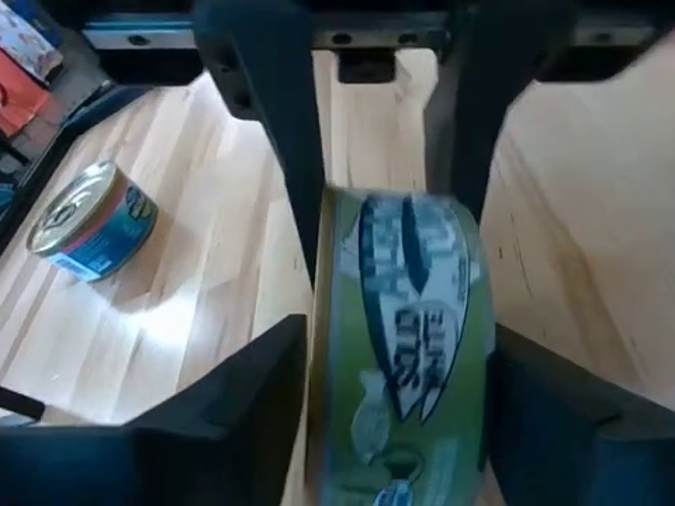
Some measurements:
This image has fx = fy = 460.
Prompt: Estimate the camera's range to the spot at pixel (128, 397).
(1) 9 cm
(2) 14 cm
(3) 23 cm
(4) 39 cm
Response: 3

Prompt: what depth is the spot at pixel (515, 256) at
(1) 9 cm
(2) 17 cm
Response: 2

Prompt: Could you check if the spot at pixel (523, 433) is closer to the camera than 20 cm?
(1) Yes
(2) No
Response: 1

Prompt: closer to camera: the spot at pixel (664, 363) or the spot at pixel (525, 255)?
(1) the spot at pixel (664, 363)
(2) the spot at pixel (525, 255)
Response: 1

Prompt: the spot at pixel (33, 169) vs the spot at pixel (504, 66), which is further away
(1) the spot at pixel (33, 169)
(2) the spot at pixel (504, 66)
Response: 1

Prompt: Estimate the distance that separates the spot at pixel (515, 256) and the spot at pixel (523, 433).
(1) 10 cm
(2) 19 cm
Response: 1

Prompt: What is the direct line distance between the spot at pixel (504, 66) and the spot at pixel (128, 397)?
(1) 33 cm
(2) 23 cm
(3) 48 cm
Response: 2

